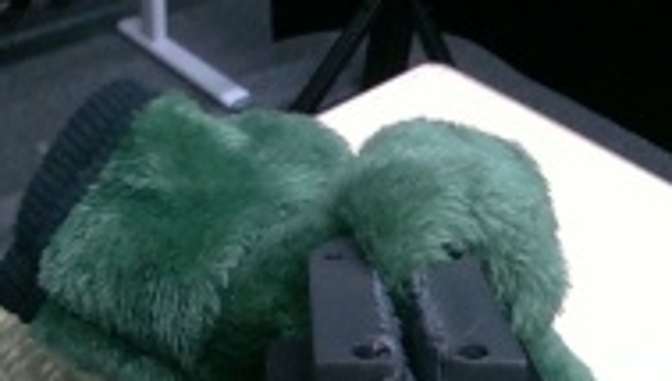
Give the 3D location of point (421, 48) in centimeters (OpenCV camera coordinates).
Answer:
(22.0, -36.5, 204.3)

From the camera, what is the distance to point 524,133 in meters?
0.757

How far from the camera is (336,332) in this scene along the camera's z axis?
84 millimetres

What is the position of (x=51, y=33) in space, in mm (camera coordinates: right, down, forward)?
(-781, -427, 2134)

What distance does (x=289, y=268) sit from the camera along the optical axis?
0.118m

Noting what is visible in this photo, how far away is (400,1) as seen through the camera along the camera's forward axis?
1885 millimetres

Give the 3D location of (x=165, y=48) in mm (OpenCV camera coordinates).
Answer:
(-455, -375, 2078)

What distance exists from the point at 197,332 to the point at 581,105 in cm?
171.3

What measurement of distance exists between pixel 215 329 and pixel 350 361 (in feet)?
0.155

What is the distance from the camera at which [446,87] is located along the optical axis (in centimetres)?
81.1

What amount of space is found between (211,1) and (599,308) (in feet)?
6.602

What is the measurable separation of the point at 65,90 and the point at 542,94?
1.153 metres

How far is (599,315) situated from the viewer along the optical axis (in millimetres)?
578

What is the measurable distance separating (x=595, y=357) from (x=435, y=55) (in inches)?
54.63

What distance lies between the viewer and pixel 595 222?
0.666 m

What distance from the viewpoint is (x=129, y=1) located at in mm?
2307

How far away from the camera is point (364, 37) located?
193.2 cm

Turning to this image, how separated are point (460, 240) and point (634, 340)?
0.510 metres
